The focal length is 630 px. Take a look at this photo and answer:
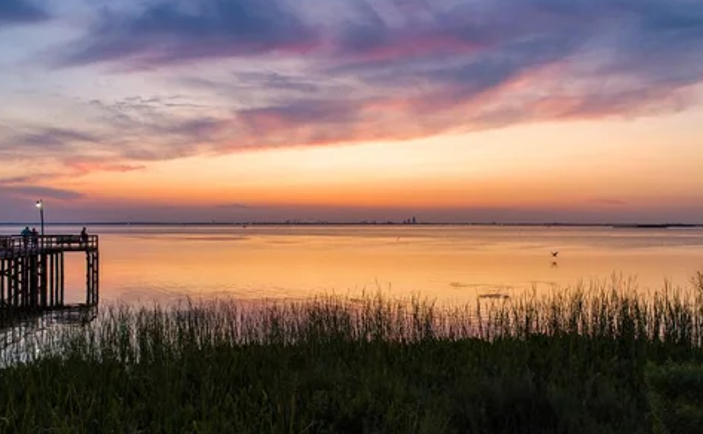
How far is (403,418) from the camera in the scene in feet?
29.4

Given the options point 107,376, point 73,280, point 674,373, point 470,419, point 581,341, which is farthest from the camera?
point 73,280

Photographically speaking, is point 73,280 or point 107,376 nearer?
point 107,376

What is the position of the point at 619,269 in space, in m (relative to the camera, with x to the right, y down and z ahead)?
(25.67, 5.08, 59.60)

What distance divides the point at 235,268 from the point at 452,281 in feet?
85.1

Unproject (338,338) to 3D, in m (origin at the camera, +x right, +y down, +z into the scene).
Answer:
(-0.32, 2.94, 15.32)

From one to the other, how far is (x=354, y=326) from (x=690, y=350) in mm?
9022

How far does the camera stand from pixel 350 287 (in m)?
46.4

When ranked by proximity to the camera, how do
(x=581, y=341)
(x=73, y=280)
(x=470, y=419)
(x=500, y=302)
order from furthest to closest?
(x=73, y=280) > (x=500, y=302) > (x=581, y=341) > (x=470, y=419)

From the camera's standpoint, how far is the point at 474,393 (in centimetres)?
961

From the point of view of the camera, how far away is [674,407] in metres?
5.60

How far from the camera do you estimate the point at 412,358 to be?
1362 centimetres

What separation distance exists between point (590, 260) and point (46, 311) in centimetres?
5760

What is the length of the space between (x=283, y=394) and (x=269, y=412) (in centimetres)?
51

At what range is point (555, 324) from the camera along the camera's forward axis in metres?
16.2

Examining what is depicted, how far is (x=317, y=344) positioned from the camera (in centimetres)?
1482

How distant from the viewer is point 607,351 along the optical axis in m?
14.1

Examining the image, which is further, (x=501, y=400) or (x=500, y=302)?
(x=500, y=302)

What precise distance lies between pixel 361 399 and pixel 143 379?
419 centimetres

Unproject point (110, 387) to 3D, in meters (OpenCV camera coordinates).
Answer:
(-3.79, 2.68, 10.08)

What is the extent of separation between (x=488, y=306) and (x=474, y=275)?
23.5m

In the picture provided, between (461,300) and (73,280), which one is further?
(73,280)

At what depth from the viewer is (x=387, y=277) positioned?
181ft
